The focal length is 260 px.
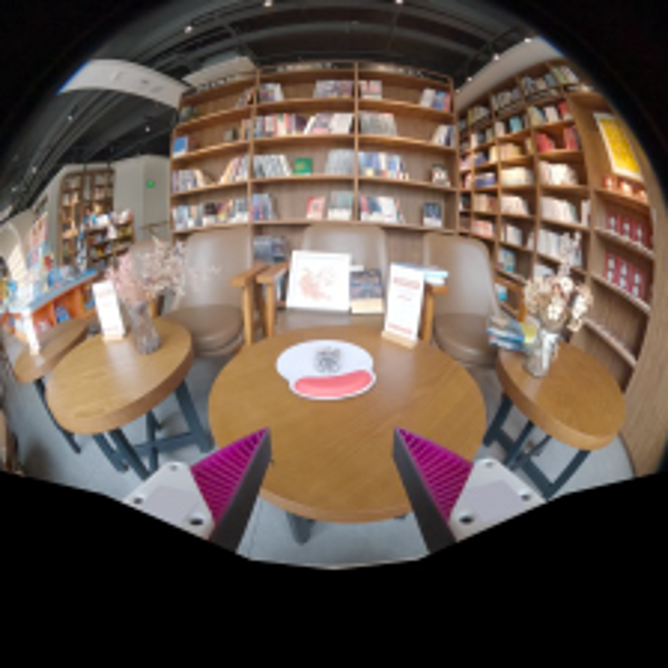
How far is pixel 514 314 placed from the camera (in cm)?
245.5

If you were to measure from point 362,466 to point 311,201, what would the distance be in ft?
7.58

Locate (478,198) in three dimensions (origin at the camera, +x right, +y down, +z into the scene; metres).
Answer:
(2.175, -2.025, 3.094)

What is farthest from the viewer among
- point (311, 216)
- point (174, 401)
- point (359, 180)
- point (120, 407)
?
point (311, 216)

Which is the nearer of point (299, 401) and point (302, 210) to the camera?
point (299, 401)

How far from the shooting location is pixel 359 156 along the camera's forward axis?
176.9 centimetres

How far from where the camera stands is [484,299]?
129.8 centimetres

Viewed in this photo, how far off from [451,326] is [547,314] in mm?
656

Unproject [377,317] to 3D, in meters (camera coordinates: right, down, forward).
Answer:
(0.197, -0.070, 1.179)

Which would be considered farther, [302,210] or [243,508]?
[302,210]

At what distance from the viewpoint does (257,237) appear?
2.24 m

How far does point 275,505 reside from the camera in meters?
0.33

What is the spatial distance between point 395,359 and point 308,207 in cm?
200.1

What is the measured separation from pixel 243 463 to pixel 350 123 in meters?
2.34

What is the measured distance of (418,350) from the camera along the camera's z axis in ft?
2.35

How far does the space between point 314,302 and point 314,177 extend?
1275 mm

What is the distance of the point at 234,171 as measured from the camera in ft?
6.05

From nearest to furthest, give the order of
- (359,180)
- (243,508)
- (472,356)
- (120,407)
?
1. (243,508)
2. (120,407)
3. (472,356)
4. (359,180)

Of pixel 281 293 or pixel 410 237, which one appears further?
pixel 410 237

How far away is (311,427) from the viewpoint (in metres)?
0.45

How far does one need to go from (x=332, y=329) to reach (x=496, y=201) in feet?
11.30

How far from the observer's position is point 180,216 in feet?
6.59

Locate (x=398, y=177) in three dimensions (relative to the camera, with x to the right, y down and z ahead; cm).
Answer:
(52.8, -128.2, 183.4)
